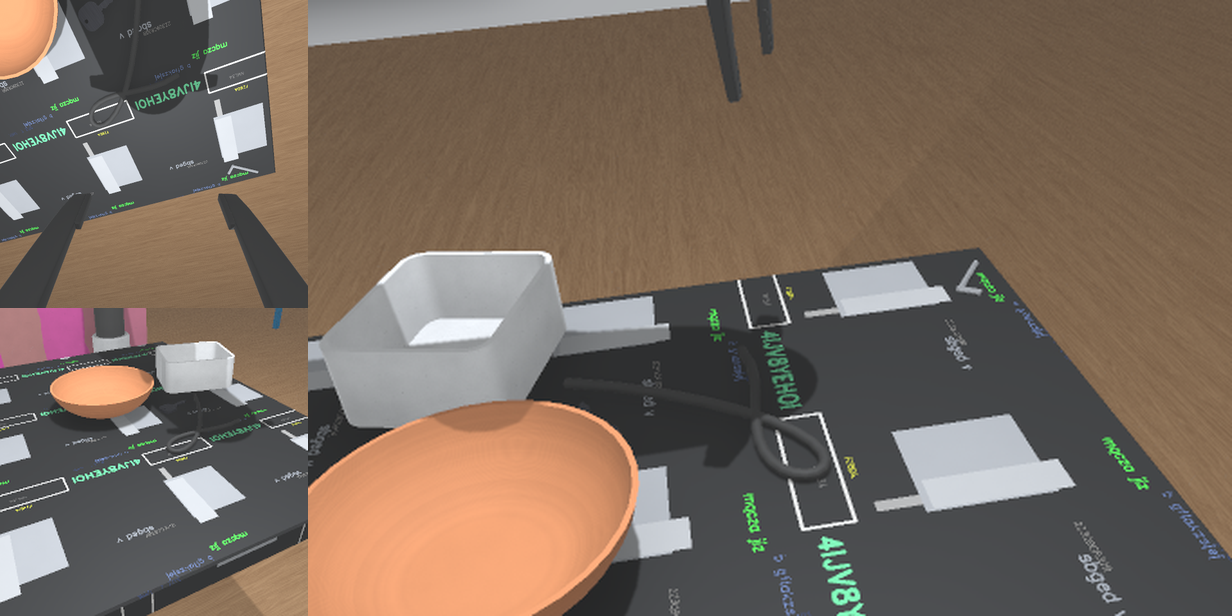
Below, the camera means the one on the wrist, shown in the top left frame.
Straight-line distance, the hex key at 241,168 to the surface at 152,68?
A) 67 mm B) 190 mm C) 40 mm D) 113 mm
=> B
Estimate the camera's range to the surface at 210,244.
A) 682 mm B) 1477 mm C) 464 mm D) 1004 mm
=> B
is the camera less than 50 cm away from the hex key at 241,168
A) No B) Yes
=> B
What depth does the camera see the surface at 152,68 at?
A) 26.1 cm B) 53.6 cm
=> A
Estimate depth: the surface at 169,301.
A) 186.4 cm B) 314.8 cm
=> A
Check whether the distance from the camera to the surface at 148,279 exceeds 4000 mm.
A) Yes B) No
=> B
